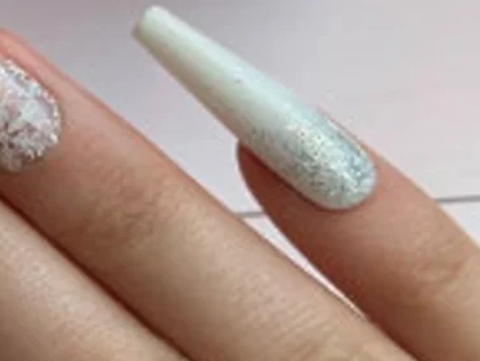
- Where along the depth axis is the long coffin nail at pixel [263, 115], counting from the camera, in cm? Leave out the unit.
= 29.9
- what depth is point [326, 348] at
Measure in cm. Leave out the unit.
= 29.4
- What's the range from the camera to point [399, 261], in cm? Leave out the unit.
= 29.8
